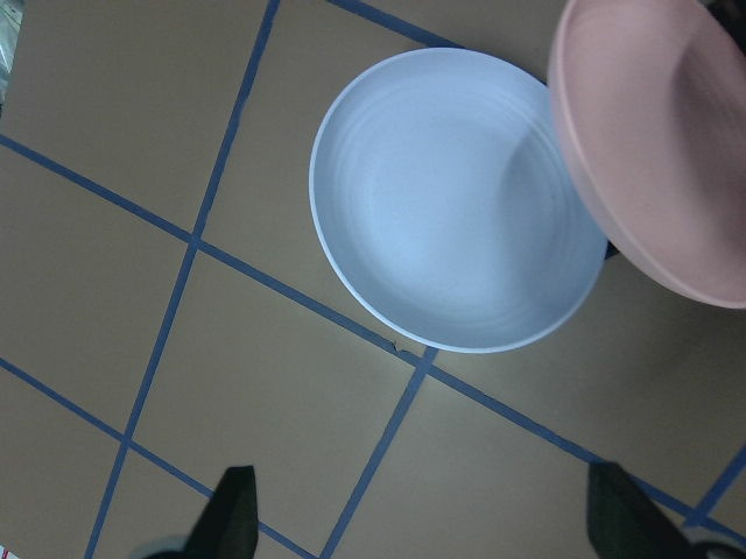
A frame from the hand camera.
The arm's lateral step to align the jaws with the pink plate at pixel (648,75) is 6 inches right.
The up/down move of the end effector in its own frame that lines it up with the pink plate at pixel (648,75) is 6 inches up.
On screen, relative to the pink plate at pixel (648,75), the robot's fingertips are lower.
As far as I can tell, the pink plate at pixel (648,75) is 12 inches from the camera.
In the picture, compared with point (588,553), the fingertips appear higher.
